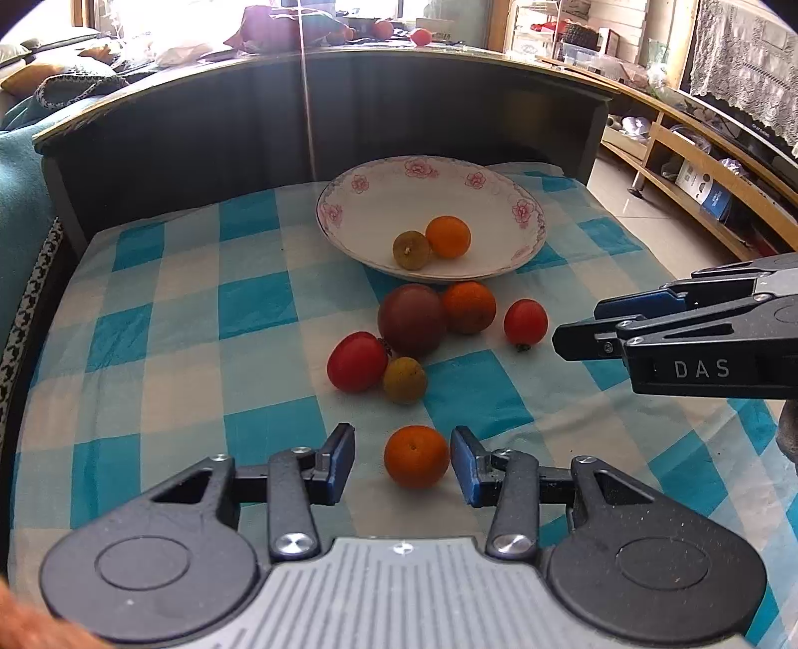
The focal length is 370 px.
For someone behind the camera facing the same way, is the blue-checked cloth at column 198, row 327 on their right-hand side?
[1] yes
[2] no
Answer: [2] no
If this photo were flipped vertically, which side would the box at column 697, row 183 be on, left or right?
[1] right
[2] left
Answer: [1] right
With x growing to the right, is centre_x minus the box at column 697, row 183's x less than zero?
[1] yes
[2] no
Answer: [1] yes
